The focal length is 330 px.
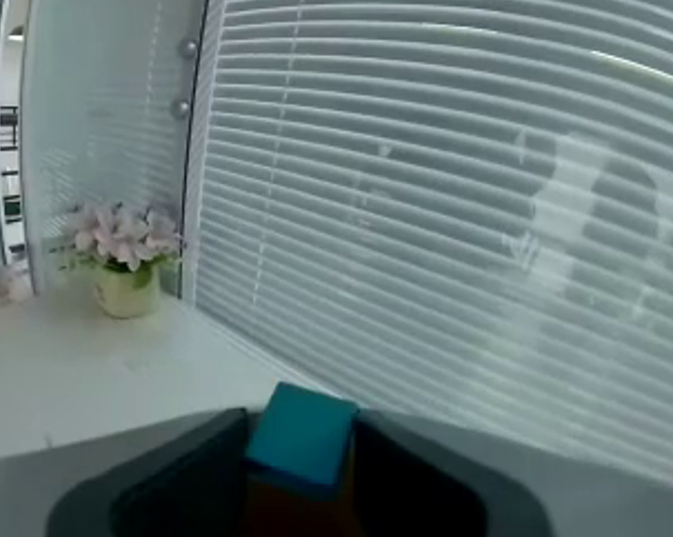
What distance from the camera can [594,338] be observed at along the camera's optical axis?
12.96 inches

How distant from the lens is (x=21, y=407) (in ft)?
0.924

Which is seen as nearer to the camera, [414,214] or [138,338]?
[414,214]

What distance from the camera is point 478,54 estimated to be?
1.022ft

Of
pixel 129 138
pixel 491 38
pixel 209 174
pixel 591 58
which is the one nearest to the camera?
pixel 591 58

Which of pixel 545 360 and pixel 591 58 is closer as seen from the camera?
pixel 591 58

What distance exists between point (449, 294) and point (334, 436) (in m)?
0.331

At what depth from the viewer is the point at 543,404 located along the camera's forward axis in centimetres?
37.4

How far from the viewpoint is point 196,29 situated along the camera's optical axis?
1.445ft

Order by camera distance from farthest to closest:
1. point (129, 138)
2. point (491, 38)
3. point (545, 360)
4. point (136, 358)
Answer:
point (129, 138), point (136, 358), point (545, 360), point (491, 38)

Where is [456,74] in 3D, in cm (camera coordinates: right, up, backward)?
(13.5, 21.2, -32.9)

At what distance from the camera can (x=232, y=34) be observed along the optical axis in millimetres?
444

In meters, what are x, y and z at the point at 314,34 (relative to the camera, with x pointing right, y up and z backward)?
(-0.026, 0.313, -0.389)

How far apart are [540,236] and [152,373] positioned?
0.501 meters

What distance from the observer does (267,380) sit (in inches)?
17.87

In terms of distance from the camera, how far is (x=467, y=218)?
36.7 centimetres

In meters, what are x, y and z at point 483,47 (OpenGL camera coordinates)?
(0.162, 0.235, -0.307)

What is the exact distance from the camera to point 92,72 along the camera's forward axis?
24.67 inches

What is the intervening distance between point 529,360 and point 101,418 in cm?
50.2

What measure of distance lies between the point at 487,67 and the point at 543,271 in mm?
228

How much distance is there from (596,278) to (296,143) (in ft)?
1.326

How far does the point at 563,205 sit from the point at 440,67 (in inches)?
7.86
